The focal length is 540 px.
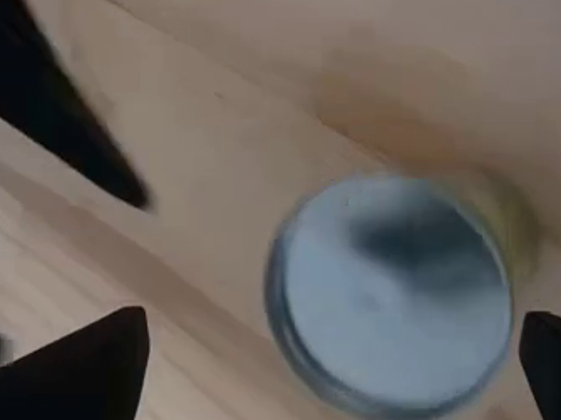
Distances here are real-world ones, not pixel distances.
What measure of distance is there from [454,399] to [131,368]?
84 mm

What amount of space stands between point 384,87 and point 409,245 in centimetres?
11.4

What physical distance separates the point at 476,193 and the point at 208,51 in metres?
0.15

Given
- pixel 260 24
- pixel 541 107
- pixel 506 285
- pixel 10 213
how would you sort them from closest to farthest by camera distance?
pixel 506 285
pixel 541 107
pixel 260 24
pixel 10 213

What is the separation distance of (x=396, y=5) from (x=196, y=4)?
0.10 m

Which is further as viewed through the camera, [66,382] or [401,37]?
[401,37]

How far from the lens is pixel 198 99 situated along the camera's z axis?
0.28m

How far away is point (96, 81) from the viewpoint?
1.020ft

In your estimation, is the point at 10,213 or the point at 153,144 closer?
the point at 153,144

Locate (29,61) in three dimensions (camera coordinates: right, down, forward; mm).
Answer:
(-57, -34, 127)

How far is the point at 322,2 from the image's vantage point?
243 mm

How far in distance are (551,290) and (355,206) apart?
0.11m

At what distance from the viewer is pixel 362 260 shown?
14.7cm

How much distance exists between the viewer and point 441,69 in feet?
0.73

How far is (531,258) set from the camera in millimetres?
212

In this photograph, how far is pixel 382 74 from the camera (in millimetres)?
233

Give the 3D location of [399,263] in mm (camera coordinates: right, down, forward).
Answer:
(31, 14, 141)

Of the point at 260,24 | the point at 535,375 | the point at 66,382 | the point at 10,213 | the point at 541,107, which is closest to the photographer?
the point at 66,382

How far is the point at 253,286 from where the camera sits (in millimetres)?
275

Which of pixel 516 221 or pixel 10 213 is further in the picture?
pixel 10 213

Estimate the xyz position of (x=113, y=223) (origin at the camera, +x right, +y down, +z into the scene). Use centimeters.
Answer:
(-9.7, 0.8, 31.7)

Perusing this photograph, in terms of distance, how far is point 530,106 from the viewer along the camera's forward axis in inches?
8.17

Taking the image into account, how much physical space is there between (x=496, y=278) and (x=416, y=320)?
0.02 metres
